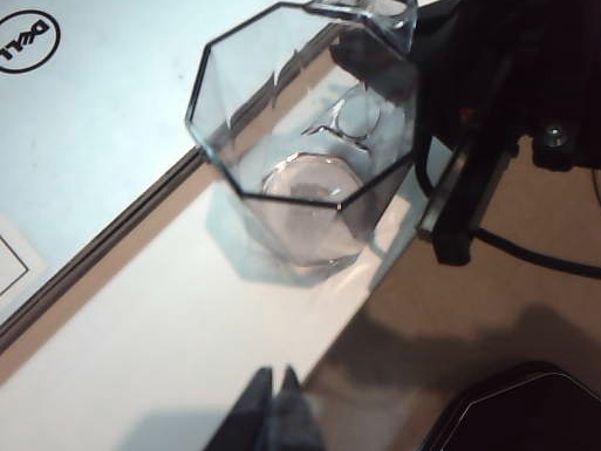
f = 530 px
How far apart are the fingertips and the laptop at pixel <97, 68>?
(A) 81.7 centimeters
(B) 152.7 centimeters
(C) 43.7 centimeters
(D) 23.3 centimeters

(D)

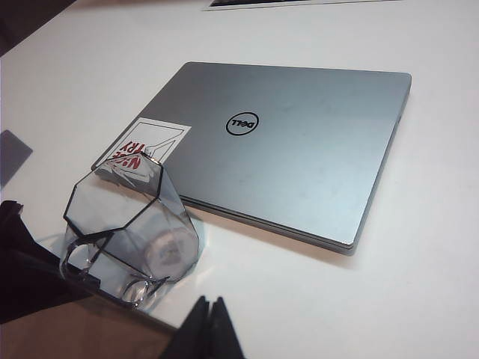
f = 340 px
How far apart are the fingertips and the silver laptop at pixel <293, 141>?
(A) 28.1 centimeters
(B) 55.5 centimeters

(A)

